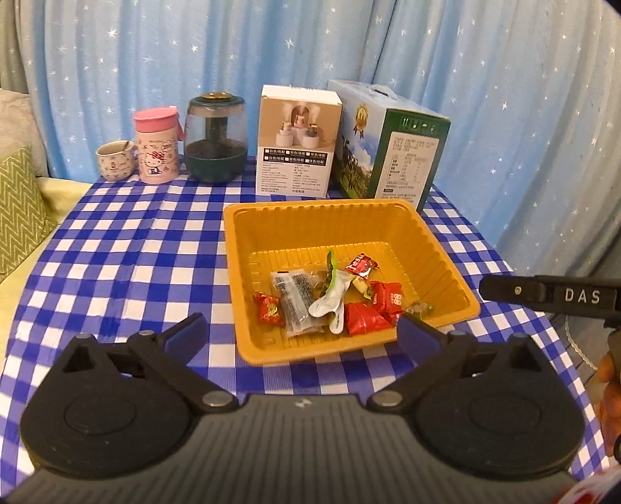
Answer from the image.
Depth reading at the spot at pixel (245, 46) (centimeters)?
About 60.2 centimeters from the camera.

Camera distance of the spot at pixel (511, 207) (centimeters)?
The camera is 83.7 centimeters from the spot at pixel (511, 207).

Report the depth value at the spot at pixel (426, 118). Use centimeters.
It's about 38.2 centimeters away.

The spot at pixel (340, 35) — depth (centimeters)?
I'd say 50.6 centimeters.

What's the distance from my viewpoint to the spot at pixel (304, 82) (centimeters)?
About 64.6 centimeters.

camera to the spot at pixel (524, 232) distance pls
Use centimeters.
The camera is 83.2 centimeters from the spot at pixel (524, 232).

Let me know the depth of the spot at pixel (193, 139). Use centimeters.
The spot at pixel (193, 139) sits about 48.1 centimeters away.

